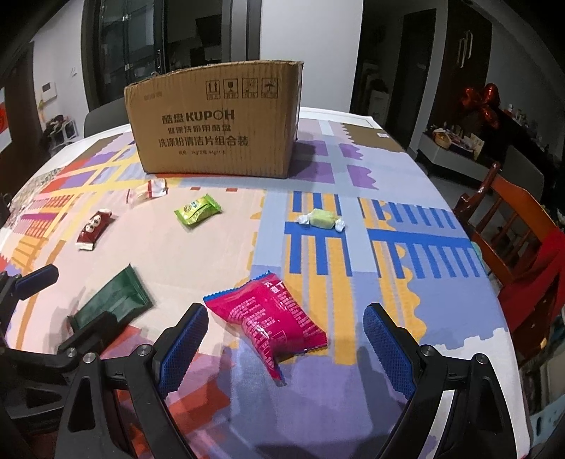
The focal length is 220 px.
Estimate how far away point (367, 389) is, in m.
0.119
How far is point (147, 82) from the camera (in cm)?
17.2
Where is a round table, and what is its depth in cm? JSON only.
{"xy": [453, 317], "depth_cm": 15.1}
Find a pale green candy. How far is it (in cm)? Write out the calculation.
Pixel: (321, 219)
Edge pixels: (302, 215), (344, 223)
Span in pixels = √((344 - 302)² + (223 - 215)²) = 43 px
Real span ≈ 4.5 cm
Depth = focal length · real span / span in pixels = 220 · 4.5 / 43 = 23.0 cm
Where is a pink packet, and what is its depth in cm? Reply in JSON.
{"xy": [272, 317], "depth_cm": 12.4}
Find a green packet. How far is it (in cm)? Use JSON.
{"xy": [113, 300], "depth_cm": 14.1}
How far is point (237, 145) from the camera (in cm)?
24.2
